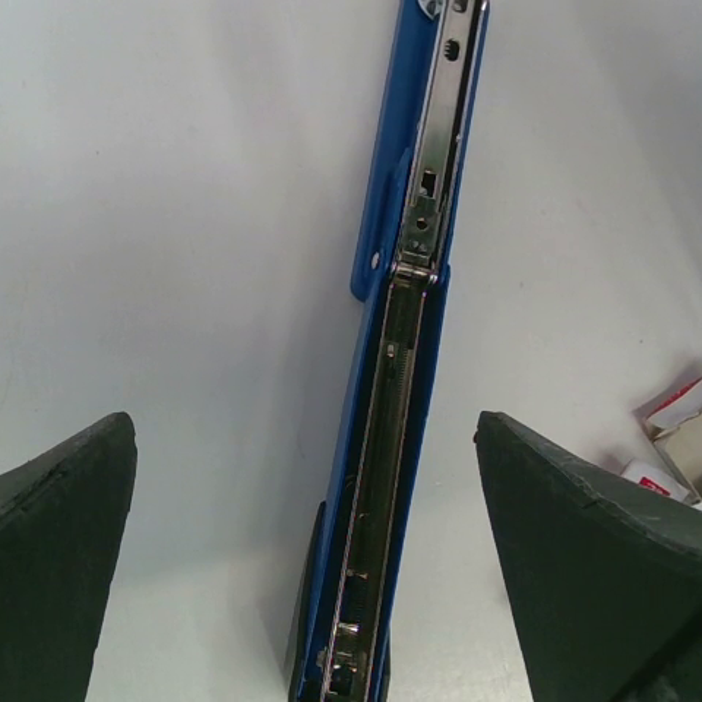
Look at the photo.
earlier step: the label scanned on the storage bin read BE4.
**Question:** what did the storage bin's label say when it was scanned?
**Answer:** the bin's label read BE4.

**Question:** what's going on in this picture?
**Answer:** an opened-out blue stapler lies on a white surface between two dark gripper fingers, with part of a small box at the right edge.

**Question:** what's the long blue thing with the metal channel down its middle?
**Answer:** an opened stapler

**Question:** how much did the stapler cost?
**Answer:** the photo doesn't show a price, so i can't tell.

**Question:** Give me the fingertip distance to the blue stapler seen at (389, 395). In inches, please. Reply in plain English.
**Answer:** The distance separating the blue stapler seen at (389, 395) from the fingertips is 2.0 inches.

